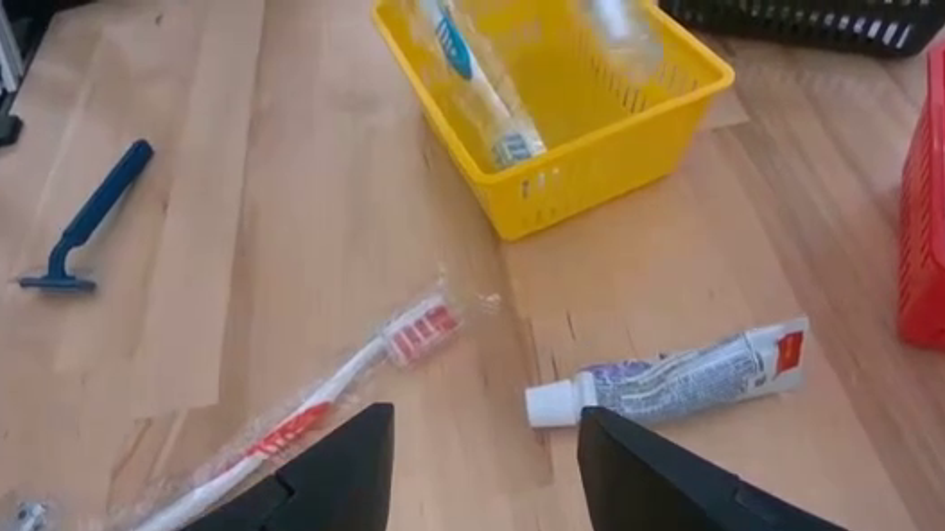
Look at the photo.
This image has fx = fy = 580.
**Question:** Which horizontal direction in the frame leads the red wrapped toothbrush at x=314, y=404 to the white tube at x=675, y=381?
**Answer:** right

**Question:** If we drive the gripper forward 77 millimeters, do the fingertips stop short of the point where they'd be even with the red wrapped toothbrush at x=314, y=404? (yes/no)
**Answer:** yes

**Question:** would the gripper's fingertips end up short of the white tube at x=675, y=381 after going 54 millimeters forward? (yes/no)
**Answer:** yes

